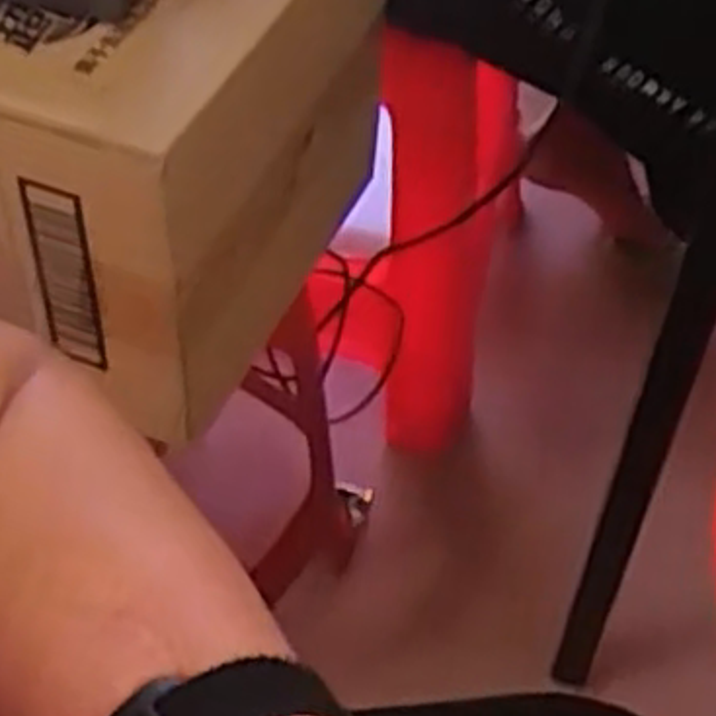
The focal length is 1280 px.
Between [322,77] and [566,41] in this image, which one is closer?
[322,77]

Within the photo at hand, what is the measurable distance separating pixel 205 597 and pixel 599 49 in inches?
30.22

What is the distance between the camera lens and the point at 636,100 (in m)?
1.040

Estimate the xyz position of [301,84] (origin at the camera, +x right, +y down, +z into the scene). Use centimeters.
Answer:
(-3.3, -15.7, 74.2)

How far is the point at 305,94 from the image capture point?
75.3cm

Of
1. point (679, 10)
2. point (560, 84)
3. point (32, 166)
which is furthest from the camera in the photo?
point (560, 84)

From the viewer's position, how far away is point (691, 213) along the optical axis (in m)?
1.130

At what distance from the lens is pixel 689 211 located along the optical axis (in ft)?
3.697

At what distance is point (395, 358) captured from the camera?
1.266 m

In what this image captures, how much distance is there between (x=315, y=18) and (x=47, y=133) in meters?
0.182

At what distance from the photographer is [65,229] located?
2.151 ft

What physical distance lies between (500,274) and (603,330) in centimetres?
14.0

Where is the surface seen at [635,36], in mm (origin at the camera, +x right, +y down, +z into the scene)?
(204, -238, 979)

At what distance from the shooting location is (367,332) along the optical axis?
1220 mm

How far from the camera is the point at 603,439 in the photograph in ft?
4.757

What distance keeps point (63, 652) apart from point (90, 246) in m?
0.375

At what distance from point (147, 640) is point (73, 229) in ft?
1.295

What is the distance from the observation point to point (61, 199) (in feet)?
2.101

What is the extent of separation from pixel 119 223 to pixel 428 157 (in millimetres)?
512

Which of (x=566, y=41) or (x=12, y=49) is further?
(x=566, y=41)

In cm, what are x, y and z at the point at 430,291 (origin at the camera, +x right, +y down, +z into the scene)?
(6.7, -6.2, 121.3)

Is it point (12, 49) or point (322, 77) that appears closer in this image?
point (12, 49)

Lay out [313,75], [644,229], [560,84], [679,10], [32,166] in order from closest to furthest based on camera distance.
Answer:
[32,166] → [313,75] → [679,10] → [560,84] → [644,229]
